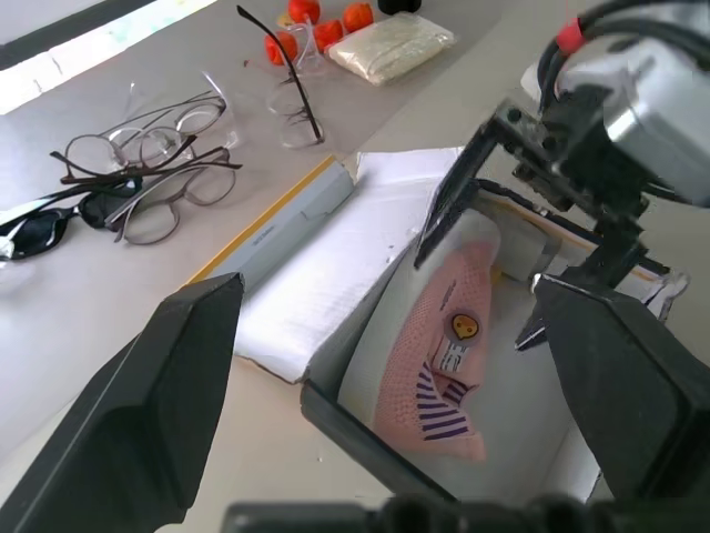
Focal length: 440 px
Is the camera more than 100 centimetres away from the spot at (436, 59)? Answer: no
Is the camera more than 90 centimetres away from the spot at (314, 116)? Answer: no
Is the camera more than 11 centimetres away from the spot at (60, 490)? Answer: no
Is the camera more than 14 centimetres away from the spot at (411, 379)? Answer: yes
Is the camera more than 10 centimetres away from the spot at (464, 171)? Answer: yes
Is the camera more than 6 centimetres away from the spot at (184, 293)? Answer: yes
